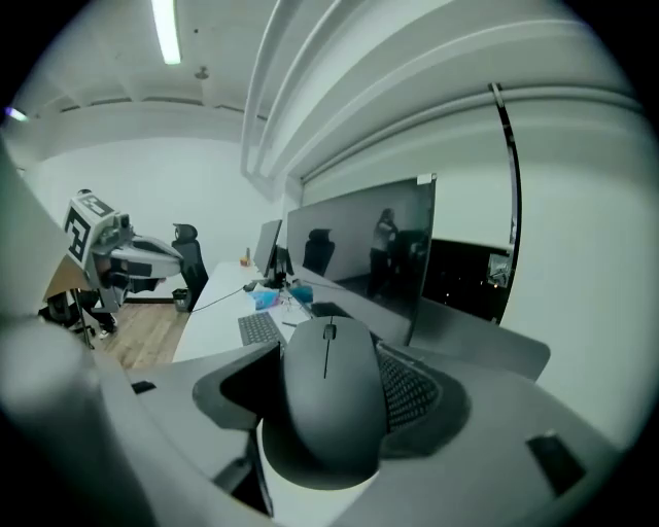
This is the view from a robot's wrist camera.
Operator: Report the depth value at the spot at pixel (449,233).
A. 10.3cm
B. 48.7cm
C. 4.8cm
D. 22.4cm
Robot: B. 48.7cm
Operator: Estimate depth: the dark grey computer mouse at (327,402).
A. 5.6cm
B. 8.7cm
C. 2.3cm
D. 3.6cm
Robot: A. 5.6cm
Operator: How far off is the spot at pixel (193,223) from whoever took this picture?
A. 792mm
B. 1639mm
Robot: B. 1639mm
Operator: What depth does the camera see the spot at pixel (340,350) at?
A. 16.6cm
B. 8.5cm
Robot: B. 8.5cm
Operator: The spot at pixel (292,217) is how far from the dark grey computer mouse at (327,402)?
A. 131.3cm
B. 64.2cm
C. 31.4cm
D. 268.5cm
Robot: B. 64.2cm
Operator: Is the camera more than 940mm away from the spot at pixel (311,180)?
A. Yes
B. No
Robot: A. Yes
